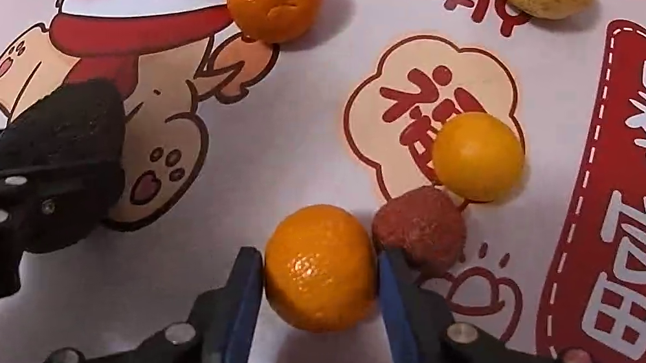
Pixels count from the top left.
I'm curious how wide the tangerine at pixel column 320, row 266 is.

3.3 cm

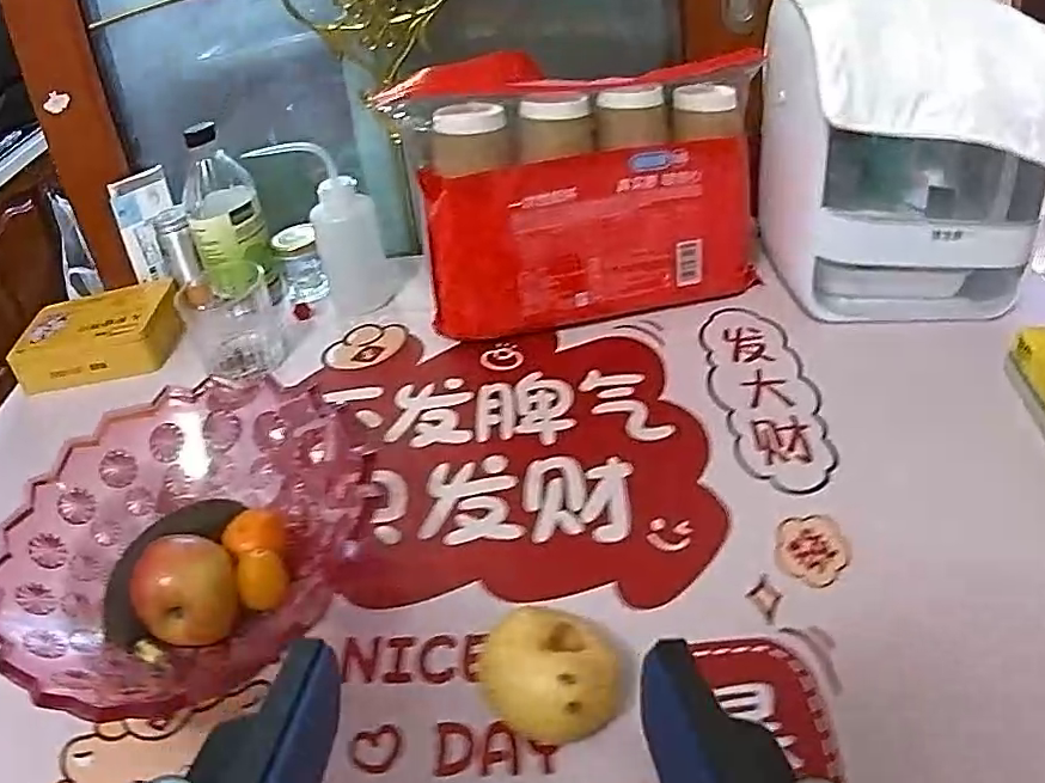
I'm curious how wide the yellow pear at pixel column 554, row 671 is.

7.1 cm

